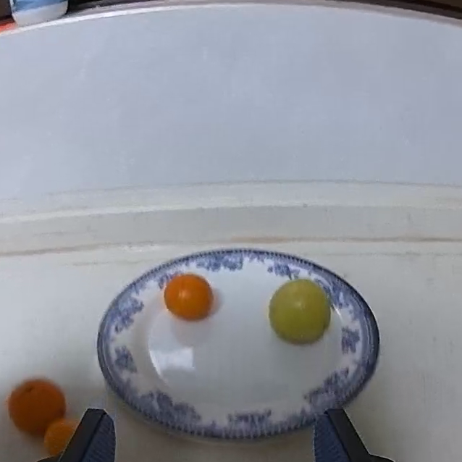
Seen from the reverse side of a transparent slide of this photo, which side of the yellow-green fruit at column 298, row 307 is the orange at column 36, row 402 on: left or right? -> right
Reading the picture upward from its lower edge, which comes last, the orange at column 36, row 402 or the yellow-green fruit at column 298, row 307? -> the yellow-green fruit
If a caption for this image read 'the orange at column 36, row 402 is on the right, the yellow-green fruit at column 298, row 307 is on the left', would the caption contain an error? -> yes
